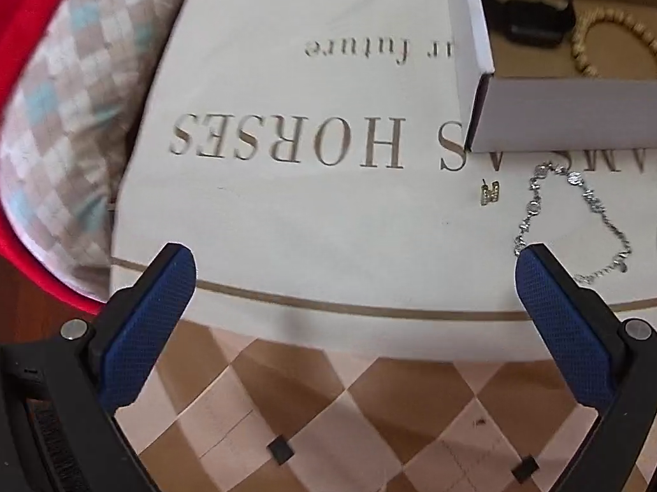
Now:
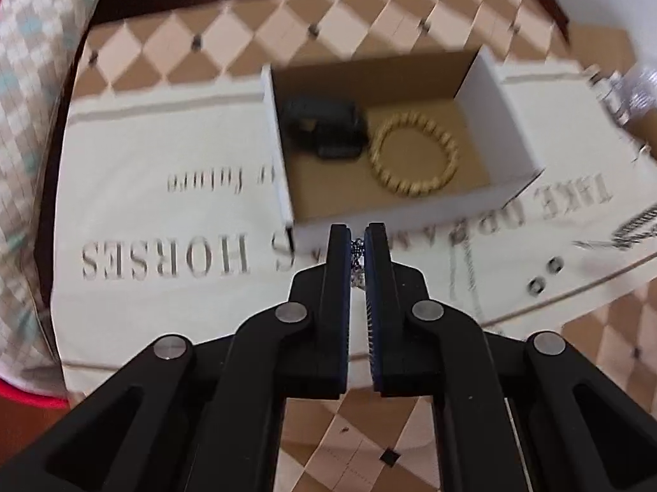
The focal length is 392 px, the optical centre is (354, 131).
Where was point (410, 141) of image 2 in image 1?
[617, 40]
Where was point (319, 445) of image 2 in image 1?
[438, 437]
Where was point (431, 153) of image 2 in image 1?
[641, 58]
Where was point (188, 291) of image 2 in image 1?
[308, 182]
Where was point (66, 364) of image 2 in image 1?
[118, 263]
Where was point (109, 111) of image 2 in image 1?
out of view
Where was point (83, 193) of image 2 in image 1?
[194, 57]
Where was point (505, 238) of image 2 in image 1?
out of view
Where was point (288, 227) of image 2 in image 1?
[483, 83]
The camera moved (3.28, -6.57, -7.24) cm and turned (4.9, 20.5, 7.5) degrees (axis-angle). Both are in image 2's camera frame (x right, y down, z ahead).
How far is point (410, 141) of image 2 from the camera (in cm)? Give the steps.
In image 1: (617, 40)
Lens distortion: too large to triangulate
Depth ≈ 33.9 cm
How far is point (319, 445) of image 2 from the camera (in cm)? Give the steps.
In image 1: (438, 437)
Lens distortion: too large to triangulate
Depth ≈ 20.7 cm
